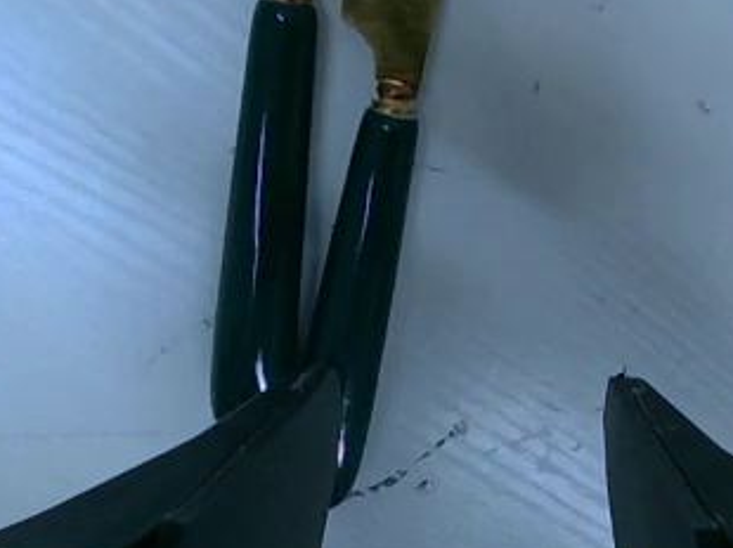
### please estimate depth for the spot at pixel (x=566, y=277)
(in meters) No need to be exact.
About 0.18 meters

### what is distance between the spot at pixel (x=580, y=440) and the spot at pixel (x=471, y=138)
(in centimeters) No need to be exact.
About 7 centimeters

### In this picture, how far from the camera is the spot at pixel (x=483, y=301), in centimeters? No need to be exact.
About 18 centimeters

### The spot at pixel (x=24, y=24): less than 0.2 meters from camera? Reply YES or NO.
YES

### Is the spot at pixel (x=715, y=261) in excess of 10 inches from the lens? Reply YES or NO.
NO

